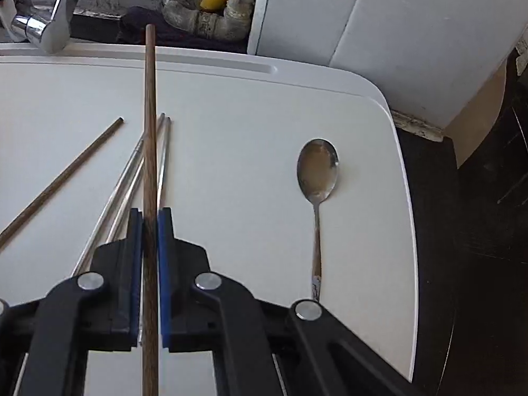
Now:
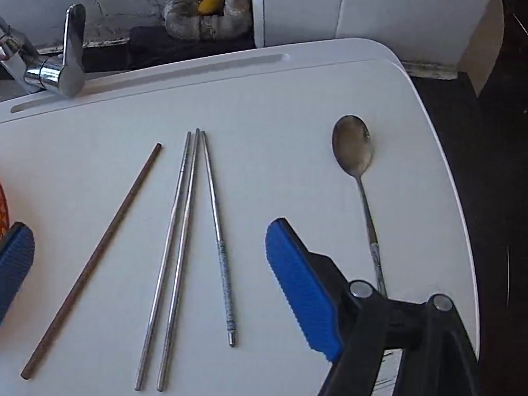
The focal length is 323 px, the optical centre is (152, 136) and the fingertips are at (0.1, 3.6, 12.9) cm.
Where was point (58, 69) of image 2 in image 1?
[45, 23]
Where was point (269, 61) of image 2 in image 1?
[255, 69]
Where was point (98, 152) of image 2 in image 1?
[60, 111]
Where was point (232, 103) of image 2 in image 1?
[206, 98]
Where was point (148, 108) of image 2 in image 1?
[122, 82]
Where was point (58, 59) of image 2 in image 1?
[48, 13]
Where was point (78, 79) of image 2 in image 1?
[62, 37]
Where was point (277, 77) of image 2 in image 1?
[260, 86]
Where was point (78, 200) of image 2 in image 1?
[26, 153]
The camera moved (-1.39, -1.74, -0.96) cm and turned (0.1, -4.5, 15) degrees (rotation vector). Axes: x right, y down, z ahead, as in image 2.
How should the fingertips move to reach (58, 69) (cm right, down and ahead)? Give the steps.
Same point in image 1: (45, 23)
Lens distortion: too large to triangulate
Depth by eye ~ 33.1 cm
Right of the camera ~ -10.1 cm
Down from the camera ~ -7.2 cm
From the fingertips = (right, down, depth) - fingertips = (-10.1, -7.2, 33.1) - (0.1, 3.6, 12.9) = (-10.2, -10.8, 20.2) cm
Would the fingertips close on that exact spot? no
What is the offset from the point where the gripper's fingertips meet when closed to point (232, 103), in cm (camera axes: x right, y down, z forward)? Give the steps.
Same point in image 1: (206, 98)
Lens distortion: small
With the camera's turn undone = (206, 98) rotated by (-0.1, 4.5, -15) degrees = (220, 82)
Parallax in y = 82 - 103 = -21 px
Pixels from centre = 82 - 136 = -54 px
Depth = (focal length * move down - pixels from centre * move ahead) / parallax = (323 * (-1.74) - (-54) * (-0.96)) / (-21) = (-562.02 - 51.84) / (-21) = -613.86 / (-21) = 29.2 cm
Right of the camera ~ 7.4 cm
Down from the camera ~ -3.1 cm
From the fingertips = (right, down, depth) - fingertips = (7.4, -3.1, 29.2) - (0.1, 3.6, 12.9) = (7.3, -6.7, 16.3) cm
Would the fingertips close on that exact spot? no
